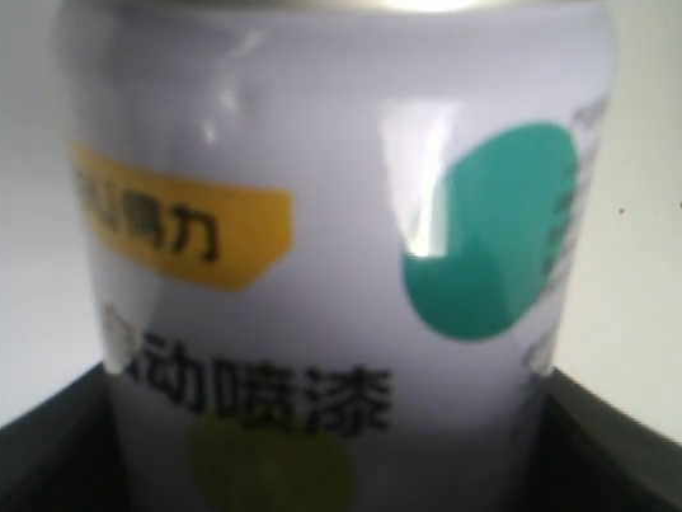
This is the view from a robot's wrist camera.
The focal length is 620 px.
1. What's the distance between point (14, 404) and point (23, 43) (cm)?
12.1 cm
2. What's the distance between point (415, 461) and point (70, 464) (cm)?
4.2 cm
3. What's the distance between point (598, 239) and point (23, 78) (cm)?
28.9 cm
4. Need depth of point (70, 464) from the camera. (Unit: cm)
Roughly 7.6 cm.
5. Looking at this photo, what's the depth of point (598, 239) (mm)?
Maybe 349 mm.
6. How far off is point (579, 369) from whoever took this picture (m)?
It's roughly 0.344 m from the lens.
